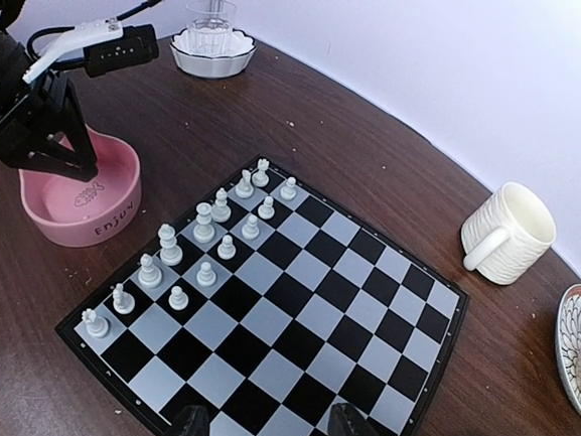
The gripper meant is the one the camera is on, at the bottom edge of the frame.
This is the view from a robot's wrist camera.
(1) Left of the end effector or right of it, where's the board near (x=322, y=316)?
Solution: right
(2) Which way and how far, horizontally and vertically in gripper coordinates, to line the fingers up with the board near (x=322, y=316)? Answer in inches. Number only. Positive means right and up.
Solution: 1.9, -3.3
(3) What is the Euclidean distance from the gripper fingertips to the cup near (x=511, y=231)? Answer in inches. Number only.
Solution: 13.2
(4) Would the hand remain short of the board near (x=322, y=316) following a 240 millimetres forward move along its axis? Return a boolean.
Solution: false
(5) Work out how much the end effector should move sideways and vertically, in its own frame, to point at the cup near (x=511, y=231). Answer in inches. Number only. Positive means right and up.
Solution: 10.2, -1.0
